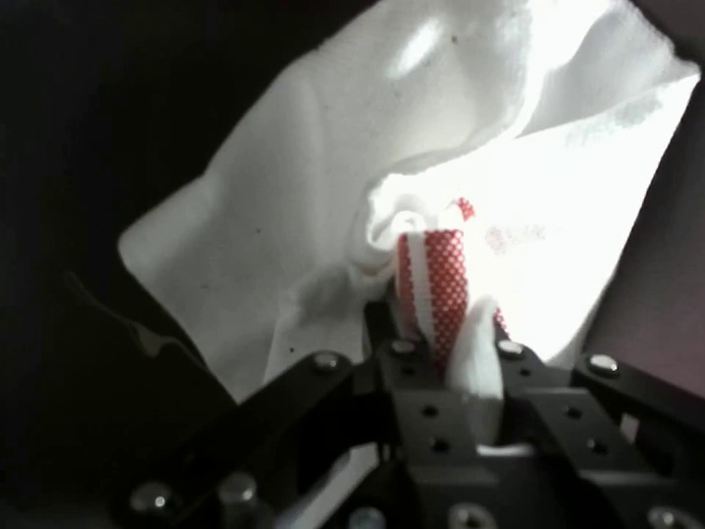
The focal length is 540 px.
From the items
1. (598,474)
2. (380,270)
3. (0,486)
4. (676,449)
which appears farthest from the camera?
(0,486)

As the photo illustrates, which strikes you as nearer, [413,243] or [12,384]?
[413,243]

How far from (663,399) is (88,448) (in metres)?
0.179

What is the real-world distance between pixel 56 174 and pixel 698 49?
0.194m

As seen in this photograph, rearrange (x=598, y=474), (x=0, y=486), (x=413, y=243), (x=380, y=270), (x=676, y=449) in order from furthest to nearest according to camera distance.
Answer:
(x=0, y=486) > (x=380, y=270) > (x=413, y=243) > (x=676, y=449) > (x=598, y=474)

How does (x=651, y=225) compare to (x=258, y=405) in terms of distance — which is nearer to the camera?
(x=258, y=405)

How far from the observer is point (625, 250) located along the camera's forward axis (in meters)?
0.197

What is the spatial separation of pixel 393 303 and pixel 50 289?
11.4 centimetres

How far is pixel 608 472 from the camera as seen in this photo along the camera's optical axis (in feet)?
0.282

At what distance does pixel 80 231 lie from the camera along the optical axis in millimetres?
173

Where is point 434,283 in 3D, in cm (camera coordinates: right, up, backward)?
(2.0, -0.5, -13.7)

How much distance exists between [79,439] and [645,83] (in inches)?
8.52

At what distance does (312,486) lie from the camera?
0.113 meters

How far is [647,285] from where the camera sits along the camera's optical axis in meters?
0.194

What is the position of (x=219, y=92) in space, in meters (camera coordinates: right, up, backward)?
(-0.043, 0.055, -0.171)

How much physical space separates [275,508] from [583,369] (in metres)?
0.074

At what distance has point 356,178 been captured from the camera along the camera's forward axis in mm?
166

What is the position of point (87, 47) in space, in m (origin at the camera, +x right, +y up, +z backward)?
(-0.082, 0.067, -0.162)

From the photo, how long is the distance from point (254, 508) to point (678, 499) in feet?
0.202

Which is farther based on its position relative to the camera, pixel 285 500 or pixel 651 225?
pixel 651 225

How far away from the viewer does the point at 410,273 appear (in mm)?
140

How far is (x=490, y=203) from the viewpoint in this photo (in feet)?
0.526

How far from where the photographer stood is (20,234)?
0.557ft
